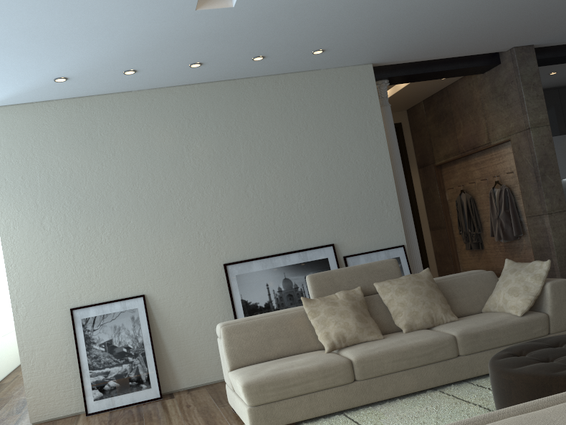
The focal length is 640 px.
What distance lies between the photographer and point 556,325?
4709 mm

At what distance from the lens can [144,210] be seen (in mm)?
6247

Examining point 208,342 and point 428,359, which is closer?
point 428,359

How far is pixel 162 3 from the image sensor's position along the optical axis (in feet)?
14.3

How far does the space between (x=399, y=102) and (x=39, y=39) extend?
6.04 m

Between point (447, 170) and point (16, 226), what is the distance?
6161mm

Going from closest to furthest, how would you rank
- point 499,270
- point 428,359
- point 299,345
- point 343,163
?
point 428,359, point 299,345, point 343,163, point 499,270

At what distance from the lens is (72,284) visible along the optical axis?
6.02 metres

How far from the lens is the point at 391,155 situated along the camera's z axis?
740 centimetres

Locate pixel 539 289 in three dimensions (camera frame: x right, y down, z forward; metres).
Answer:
(1.91, 0.57, 4.75)

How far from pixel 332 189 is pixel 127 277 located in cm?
228

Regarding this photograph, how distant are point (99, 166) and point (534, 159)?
191 inches

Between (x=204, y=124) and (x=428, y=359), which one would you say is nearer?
(x=428, y=359)

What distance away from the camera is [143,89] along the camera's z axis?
6359 millimetres

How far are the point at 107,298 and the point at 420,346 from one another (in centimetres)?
313

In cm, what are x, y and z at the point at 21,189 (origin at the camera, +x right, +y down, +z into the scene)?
(-247, -22, 600)

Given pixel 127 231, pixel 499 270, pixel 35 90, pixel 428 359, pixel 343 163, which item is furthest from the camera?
pixel 499 270

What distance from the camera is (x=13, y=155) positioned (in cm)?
601

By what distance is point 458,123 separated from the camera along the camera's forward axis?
8.81 metres

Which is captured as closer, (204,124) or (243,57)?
(243,57)

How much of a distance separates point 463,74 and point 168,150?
3873 mm

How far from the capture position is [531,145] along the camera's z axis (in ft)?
24.2

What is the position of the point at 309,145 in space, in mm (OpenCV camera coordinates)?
(276, -703, 6716)
